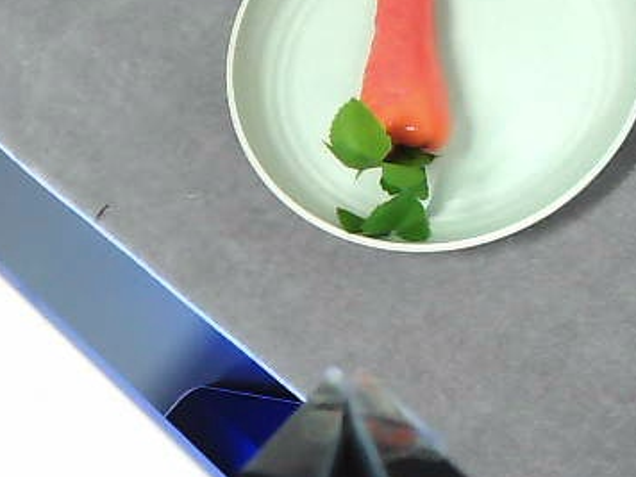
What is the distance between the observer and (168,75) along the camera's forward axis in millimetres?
439

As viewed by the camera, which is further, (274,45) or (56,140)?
(56,140)

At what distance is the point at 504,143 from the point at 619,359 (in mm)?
111

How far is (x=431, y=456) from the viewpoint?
10.2 centimetres

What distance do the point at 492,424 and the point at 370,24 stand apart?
8.18 inches

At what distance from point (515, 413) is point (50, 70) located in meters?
0.31

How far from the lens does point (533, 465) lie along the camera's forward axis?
337 mm

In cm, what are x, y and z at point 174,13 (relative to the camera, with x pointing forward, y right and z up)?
(44.9, -7.9, 12.4)

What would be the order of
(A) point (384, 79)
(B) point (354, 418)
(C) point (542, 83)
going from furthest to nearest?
(C) point (542, 83), (A) point (384, 79), (B) point (354, 418)

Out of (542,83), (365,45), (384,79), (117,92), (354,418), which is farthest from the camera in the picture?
(117,92)

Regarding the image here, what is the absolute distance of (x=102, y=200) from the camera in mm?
427

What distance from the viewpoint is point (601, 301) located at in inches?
13.70

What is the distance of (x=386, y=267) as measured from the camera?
37.8 cm

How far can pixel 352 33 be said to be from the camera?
1.357ft

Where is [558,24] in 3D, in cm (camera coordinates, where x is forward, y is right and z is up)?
(38.5, 11.6, 10.3)

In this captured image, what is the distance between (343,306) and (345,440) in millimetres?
265

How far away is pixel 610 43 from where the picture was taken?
0.37m

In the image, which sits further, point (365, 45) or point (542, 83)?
point (365, 45)

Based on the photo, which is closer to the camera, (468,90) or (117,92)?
(468,90)

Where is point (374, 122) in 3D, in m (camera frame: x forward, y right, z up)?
(0.321, 0.023, 0.047)

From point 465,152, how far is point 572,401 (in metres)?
0.12

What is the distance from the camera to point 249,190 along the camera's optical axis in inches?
16.05

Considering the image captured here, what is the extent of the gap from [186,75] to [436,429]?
22.7cm
